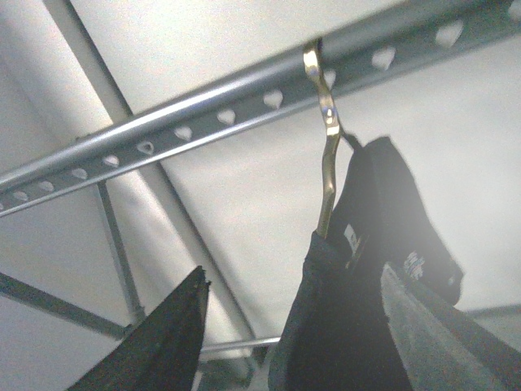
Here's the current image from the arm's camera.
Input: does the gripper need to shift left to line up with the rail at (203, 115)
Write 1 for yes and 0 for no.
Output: 1
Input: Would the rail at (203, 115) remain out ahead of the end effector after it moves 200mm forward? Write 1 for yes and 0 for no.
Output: 1
